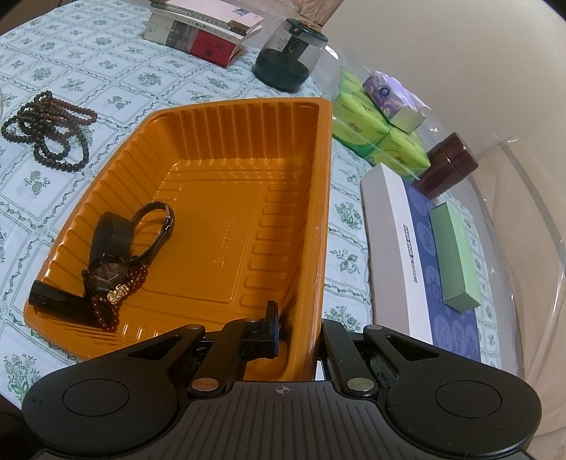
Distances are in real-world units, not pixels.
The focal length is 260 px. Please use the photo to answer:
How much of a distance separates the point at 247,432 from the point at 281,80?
57.3 centimetres

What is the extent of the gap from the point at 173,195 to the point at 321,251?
0.626 ft

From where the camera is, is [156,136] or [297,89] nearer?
[156,136]

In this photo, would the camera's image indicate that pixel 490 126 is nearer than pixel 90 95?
No

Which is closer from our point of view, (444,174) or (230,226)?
(230,226)

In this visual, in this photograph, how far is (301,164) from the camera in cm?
25.8

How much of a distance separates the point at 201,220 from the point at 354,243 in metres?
0.226

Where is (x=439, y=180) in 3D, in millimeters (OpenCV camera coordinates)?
(376, -156, 545)

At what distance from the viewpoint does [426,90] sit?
105.8 centimetres

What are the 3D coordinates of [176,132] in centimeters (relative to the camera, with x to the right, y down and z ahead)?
(-12.0, -12.7, 26.3)

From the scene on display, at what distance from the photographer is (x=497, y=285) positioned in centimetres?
74.0

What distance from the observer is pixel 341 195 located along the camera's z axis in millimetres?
400

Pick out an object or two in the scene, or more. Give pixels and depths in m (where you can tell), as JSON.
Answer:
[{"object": "white-and-blue box", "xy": [406, 255], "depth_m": 0.336}, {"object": "brown canister", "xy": [445, 163], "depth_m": 0.518}, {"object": "glass jar", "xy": [286, 57]}, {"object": "orange tray", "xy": [247, 105], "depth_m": 0.237}, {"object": "black tube", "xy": [46, 297]}, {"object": "purple pack", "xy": [385, 92], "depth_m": 0.467}]

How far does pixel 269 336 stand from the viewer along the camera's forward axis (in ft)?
0.309

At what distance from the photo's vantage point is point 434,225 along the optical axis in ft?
1.391

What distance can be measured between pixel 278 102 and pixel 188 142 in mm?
112

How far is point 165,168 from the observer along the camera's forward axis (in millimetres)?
270

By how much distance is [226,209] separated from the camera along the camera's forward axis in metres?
0.234
